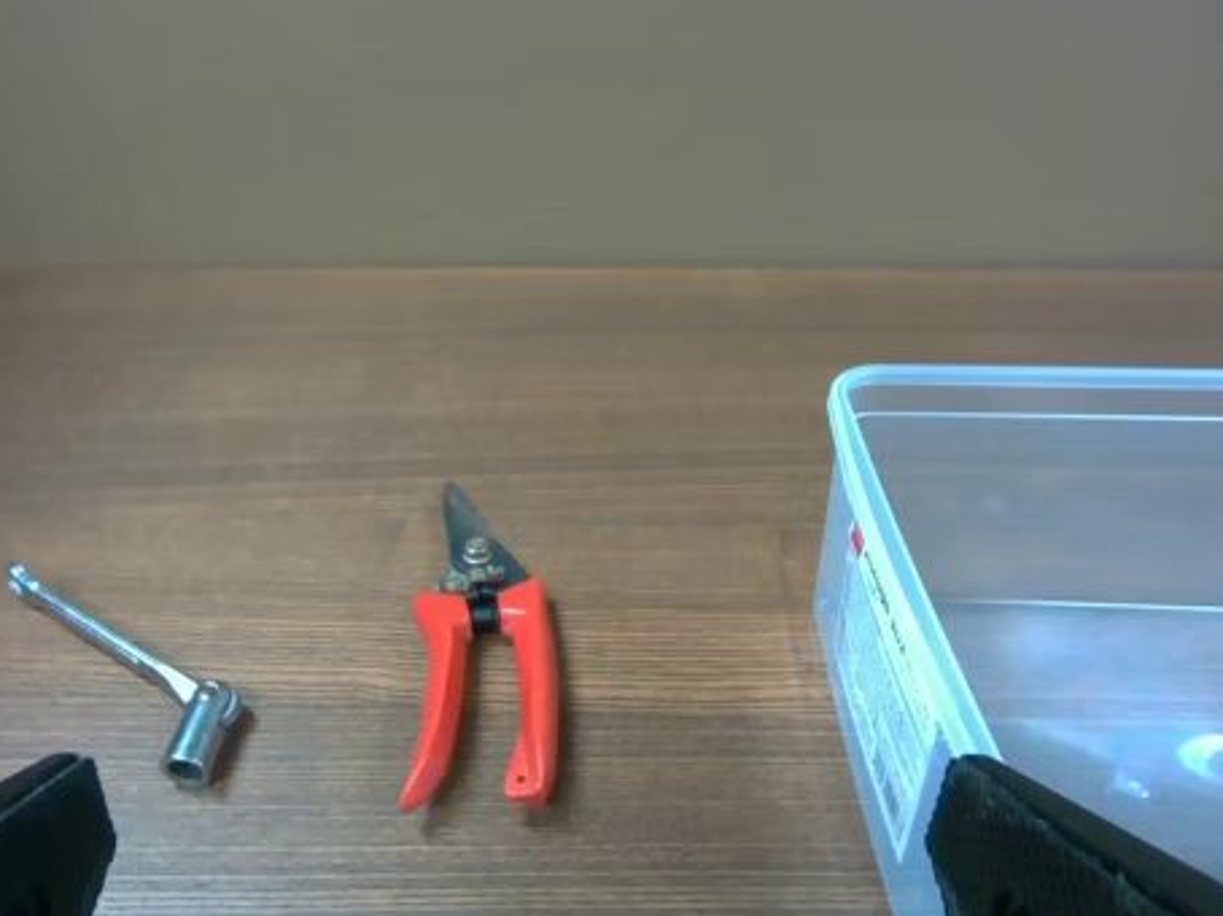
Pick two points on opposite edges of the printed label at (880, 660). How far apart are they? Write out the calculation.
Actual size ≈ 7.6 cm
Edges: (853, 526), (912, 817)
Size in pixels = √((912 − 853)² + (817 − 526)²) = 297 px
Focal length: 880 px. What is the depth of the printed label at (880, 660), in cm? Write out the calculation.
Distance = focal length × actual size / size in pixels = 880 × 7.6 / 297 = 22.5 cm
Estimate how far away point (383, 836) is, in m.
0.270
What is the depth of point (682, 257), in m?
0.617
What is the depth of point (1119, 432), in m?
0.287
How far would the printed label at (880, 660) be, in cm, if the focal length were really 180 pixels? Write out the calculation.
Distance = focal length × actual size / size in pixels = 180 × 7.6 / 297 = 4.6 cm
